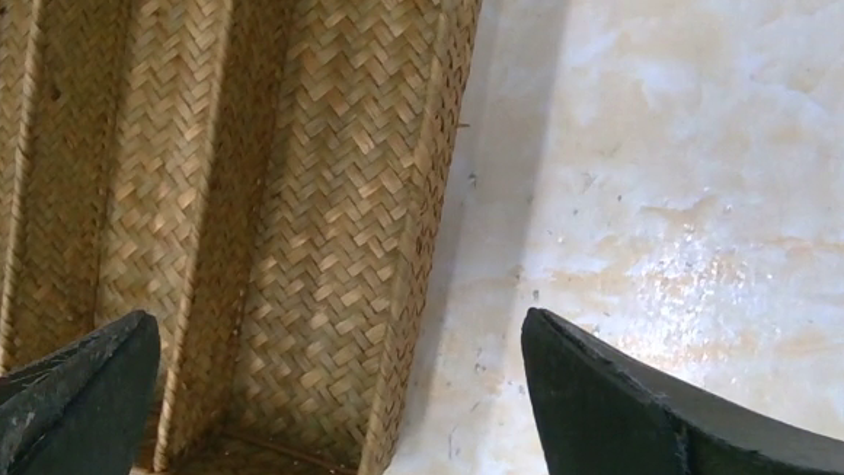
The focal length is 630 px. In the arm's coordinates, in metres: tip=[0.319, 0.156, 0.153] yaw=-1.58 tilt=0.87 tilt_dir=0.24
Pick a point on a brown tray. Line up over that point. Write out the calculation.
Brown tray: at (178, 48)
Where the gripper would land: (405, 284)
Gap right in the picture ≈ -0.123 m
Gap up in the picture ≈ 0.104 m
Picture right, in the arm's axes = (cos(yaw), sin(yaw)) = (cos(-1.58), sin(-1.58)) = (-0.009, -1.000)
Picture up, in the arm's axes = (-sin(yaw), cos(yaw)) = (1.000, -0.009)
Move = gap right * picture right + gap up * picture up = -0.123 * (-0.009, -1.000) + 0.104 * (1.000, -0.009) = (0.105, 0.122) m
Goal = tip + move = (0.319, 0.156) + (0.105, 0.122) = (0.424, 0.278) m
Distance to move = sqrt(0.105^2 + 0.122^2) = 0.161 m
Already lined up (within 0.02 m)? 0.161 >= 0.02, so no
